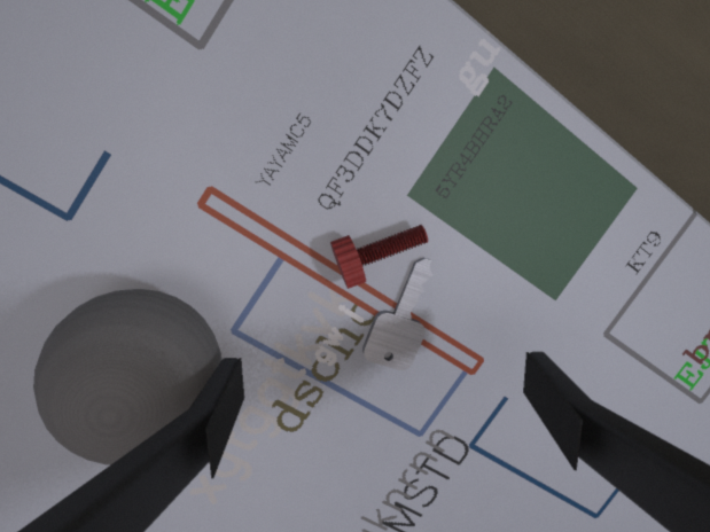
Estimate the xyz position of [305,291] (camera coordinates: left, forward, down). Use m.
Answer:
(0.020, 0.201, 0.010)

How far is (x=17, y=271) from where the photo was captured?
0.181 meters

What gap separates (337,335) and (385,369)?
0.027 metres

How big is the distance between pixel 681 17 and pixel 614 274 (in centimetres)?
13.9

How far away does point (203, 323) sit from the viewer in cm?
16.8

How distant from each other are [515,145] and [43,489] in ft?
0.767

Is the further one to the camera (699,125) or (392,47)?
(699,125)

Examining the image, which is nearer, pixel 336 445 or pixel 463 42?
pixel 463 42

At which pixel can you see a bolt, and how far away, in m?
(372, 252), 0.189 m

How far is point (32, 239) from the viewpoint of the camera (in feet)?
0.589

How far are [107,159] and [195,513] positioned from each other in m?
0.149

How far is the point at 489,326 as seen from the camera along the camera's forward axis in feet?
0.717

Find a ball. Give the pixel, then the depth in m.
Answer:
(122, 370), 0.142 m

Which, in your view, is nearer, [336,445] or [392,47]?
[392,47]

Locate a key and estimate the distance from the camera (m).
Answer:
(399, 325), 0.207 m

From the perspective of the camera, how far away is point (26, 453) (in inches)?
7.75

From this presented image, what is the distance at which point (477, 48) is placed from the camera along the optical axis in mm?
191

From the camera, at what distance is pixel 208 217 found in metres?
0.188

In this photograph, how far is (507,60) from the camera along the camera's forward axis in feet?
0.636

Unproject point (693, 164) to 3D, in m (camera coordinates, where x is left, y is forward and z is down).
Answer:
(-0.255, 0.378, -0.076)
